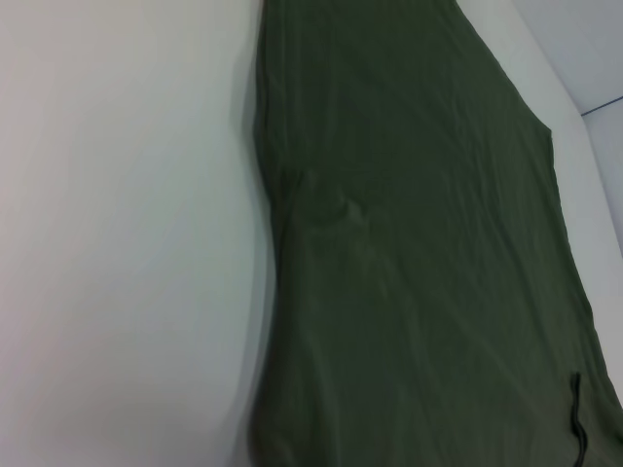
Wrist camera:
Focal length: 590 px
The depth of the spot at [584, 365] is 55.9 cm.
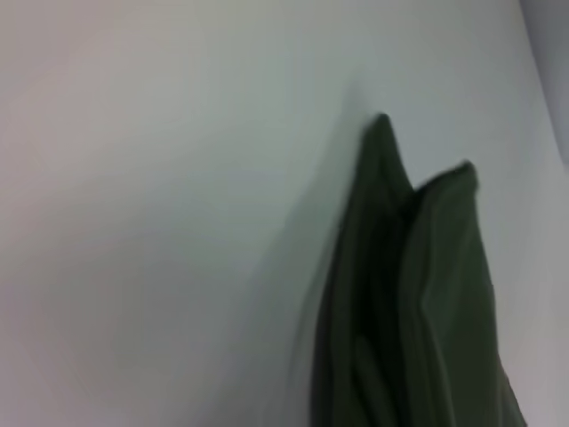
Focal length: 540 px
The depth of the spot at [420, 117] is 34.9 cm.
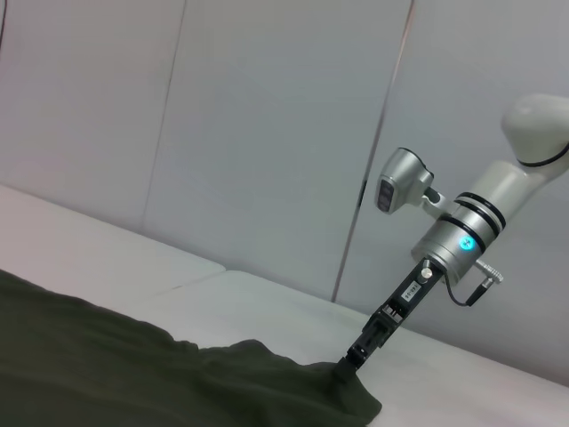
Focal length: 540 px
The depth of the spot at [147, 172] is 93.8 cm.
